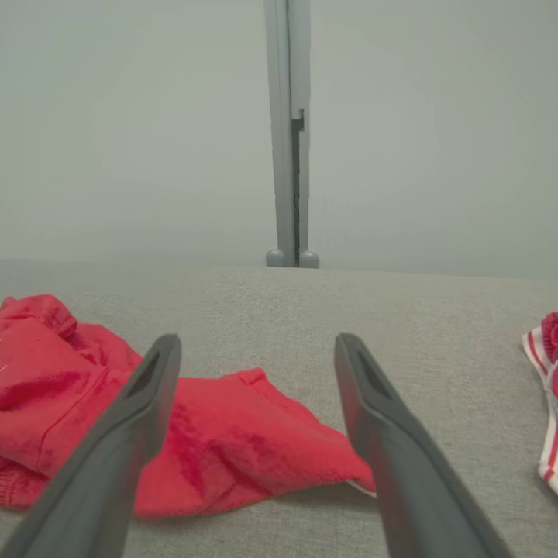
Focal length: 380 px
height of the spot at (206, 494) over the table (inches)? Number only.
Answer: 1.2
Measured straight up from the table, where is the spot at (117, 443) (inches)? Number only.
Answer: 6.4
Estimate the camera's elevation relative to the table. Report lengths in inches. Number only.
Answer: 8.7
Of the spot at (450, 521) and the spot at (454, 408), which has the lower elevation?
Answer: spot at (454, 408)
